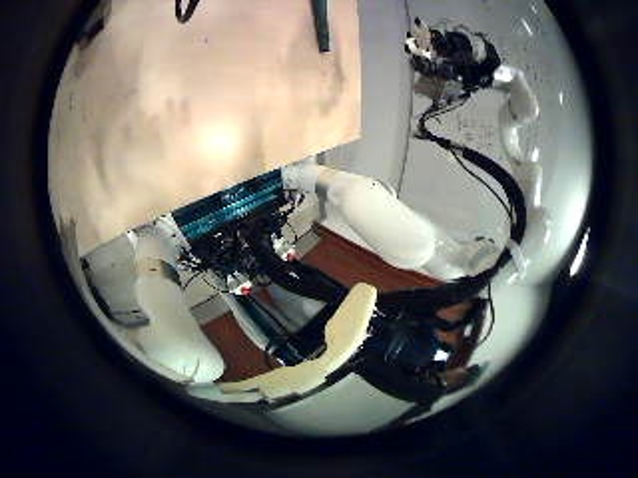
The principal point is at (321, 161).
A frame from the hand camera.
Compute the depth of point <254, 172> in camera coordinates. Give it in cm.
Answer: ~34.2 centimeters
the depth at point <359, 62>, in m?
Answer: ~0.593 meters
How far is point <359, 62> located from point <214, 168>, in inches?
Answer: ~27.0 inches
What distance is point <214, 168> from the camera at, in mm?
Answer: ~267 millimeters
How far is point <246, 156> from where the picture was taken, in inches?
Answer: ~12.5 inches
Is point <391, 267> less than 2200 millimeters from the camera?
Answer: yes
